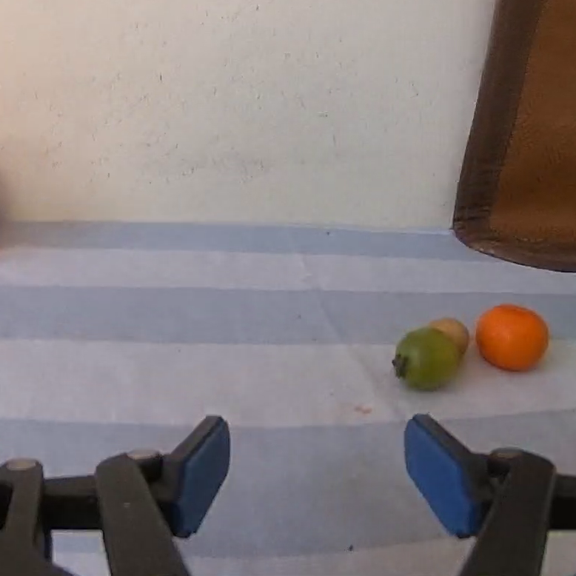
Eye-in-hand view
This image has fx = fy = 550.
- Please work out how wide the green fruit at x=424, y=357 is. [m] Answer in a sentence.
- The physical width of the green fruit at x=424, y=357 comes out to 0.03 meters.
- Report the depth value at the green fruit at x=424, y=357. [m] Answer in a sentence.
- From where the picture was taken, the green fruit at x=424, y=357 is about 0.24 meters away.
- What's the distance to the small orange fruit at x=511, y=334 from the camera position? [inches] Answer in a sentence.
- The estimated depth of the small orange fruit at x=511, y=334 from the camera is 10 inches.
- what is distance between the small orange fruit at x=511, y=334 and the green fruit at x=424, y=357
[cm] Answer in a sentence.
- As the crow flies, the small orange fruit at x=511, y=334 to the green fruit at x=424, y=357 is 6 centimeters.
